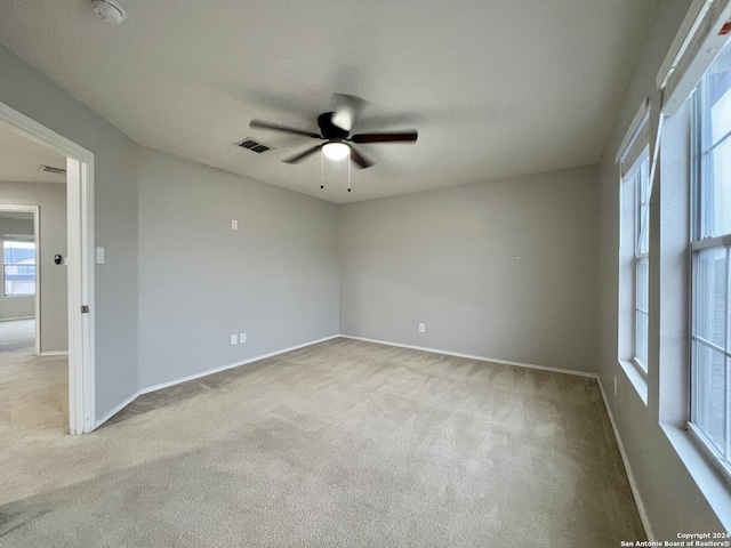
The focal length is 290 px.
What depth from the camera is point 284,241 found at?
4.39 meters

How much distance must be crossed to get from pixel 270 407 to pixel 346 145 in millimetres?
2340

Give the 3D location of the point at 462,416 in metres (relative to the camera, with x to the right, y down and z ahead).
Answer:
(0.82, 1.21, 2.49)

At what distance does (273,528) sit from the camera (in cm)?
140

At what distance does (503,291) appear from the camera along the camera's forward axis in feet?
12.8

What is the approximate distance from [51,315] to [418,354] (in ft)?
17.8

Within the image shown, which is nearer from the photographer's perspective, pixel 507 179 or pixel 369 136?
pixel 369 136

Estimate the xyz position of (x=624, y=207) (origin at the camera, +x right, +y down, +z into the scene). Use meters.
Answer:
(1.91, -0.49, 2.16)

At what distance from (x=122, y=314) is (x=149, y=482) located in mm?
1565

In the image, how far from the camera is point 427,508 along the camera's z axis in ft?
4.99

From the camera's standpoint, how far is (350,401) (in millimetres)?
2770

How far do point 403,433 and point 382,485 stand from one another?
587mm

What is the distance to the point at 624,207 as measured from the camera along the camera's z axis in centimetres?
216

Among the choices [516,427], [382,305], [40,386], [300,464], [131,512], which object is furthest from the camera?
[382,305]

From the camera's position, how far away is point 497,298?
3.93m

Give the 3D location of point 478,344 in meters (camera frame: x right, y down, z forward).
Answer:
(1.57, 0.98, 4.07)

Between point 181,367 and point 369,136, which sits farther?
point 181,367

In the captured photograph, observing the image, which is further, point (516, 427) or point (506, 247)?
point (506, 247)

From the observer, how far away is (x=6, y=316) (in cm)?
678

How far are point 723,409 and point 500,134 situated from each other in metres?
2.34

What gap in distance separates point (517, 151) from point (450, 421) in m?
2.68

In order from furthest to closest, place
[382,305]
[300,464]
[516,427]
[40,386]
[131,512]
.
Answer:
[382,305]
[40,386]
[516,427]
[300,464]
[131,512]

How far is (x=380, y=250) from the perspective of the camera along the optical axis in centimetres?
495
